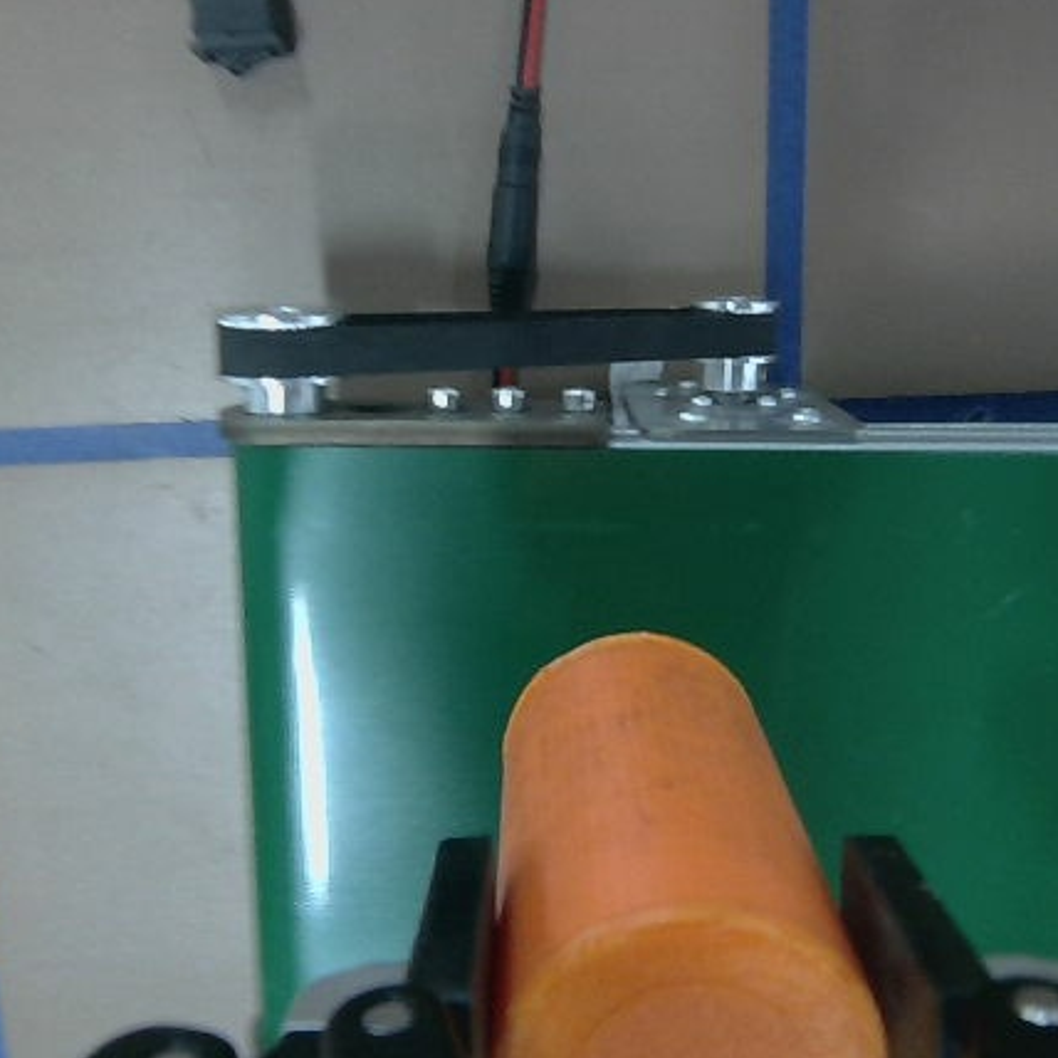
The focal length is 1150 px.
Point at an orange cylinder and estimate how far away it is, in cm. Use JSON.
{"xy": [673, 940], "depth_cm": 11.8}
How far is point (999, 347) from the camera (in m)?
0.31
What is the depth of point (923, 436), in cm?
24.6
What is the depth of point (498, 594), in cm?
24.5
